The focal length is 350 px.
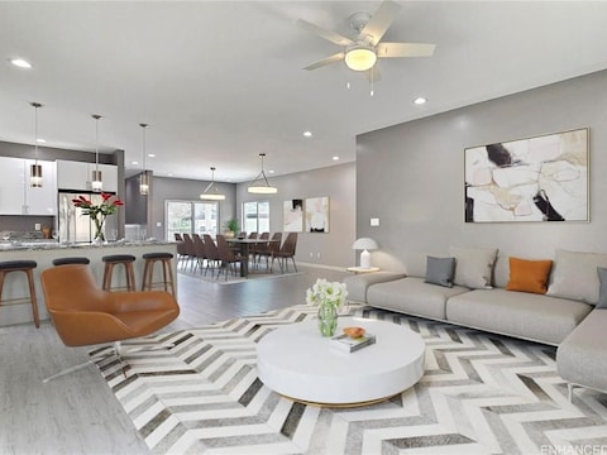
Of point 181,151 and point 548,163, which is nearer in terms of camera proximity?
point 548,163

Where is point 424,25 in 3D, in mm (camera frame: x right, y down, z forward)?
(950, -1572, 2655)

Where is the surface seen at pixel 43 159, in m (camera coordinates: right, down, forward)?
(-4.89, -1.29, 7.25)

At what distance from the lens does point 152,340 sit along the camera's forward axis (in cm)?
368

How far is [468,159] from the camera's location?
4.40 meters

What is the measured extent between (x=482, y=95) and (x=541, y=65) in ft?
2.78

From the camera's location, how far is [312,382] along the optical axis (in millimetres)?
2104

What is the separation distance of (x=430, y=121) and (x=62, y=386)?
492 centimetres

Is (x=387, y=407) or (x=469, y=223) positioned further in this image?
(x=469, y=223)

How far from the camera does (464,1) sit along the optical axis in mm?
2333

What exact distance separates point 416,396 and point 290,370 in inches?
35.2

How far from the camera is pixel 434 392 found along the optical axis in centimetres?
236

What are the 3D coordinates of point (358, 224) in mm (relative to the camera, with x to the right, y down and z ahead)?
(966, -53, 5947)

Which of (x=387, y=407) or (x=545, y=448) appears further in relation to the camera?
(x=387, y=407)

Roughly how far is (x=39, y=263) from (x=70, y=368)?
2243 mm

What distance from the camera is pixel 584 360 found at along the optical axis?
2.01 metres

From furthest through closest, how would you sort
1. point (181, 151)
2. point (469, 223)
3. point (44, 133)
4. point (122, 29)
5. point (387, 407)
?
point (181, 151) > point (44, 133) > point (469, 223) > point (122, 29) > point (387, 407)

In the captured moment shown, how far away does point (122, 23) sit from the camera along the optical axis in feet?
9.28

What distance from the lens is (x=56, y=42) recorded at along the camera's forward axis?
3176 millimetres

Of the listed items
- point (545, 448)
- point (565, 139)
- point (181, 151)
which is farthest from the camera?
point (181, 151)

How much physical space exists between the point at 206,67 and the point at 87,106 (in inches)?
89.9

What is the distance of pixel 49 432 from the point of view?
2150 millimetres

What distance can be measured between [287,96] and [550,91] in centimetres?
300
